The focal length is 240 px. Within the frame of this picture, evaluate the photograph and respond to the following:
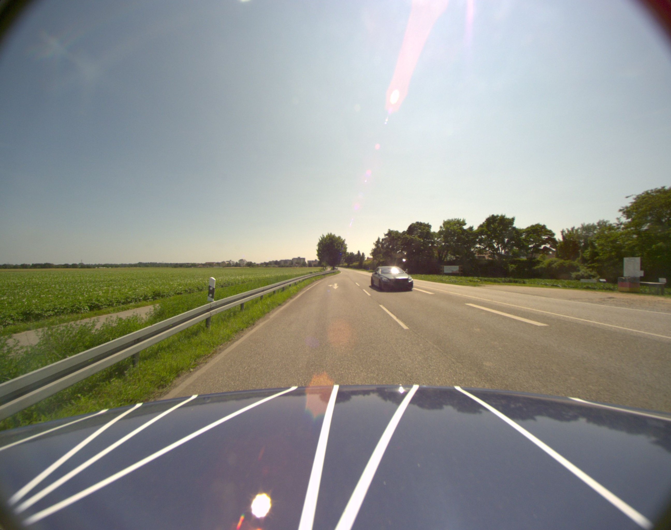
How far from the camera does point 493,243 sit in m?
58.8

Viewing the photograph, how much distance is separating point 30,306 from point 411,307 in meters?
14.9

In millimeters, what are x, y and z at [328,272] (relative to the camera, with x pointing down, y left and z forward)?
(914, 1381, 40067)

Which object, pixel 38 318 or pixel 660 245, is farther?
pixel 660 245

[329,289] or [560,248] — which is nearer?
[329,289]

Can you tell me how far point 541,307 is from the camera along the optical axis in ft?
28.3

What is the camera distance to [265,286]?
1473cm

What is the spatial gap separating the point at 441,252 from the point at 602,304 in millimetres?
52128

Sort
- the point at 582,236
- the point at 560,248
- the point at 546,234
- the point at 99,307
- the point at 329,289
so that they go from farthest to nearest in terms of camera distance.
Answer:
the point at 560,248, the point at 546,234, the point at 582,236, the point at 329,289, the point at 99,307

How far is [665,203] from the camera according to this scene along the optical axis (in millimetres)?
32669

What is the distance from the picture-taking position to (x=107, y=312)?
927 cm

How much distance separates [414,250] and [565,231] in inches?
1488

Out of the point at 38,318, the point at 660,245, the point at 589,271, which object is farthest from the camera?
the point at 589,271

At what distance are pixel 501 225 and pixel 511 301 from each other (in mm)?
58642

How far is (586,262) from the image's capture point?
47.6 meters

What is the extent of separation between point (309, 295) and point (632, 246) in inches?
1877

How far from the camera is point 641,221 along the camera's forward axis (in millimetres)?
33178

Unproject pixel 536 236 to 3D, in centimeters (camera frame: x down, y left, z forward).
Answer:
(-702, -4527, 5341)

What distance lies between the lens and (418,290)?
46.8ft

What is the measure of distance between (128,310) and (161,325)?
216 inches

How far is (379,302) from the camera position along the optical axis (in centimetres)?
1035

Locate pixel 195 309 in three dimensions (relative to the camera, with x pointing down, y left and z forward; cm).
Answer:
(133, 454, 755)

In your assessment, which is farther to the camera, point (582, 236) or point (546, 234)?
point (546, 234)
